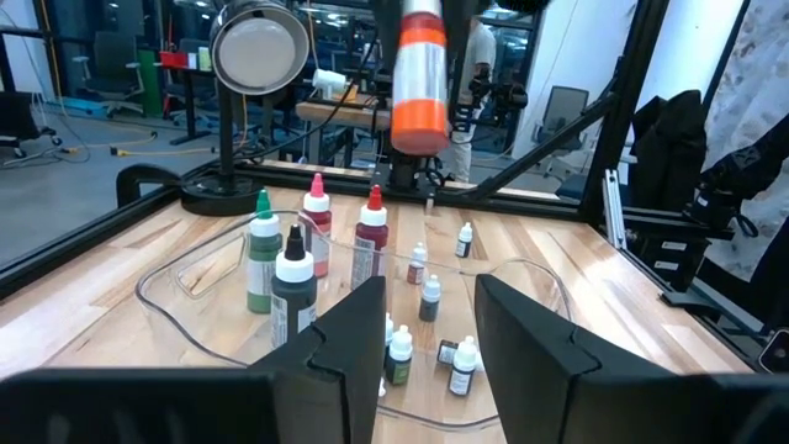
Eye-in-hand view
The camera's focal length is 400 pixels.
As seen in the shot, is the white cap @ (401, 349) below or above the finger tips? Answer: Below
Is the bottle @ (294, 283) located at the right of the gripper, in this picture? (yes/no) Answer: No
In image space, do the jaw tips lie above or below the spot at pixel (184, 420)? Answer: Above
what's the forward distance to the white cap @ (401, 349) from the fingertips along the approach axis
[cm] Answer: 16.7
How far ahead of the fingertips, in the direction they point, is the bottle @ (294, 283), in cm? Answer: 13.7
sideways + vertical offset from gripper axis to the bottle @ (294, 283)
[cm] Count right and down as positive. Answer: (-7.9, 6.9)
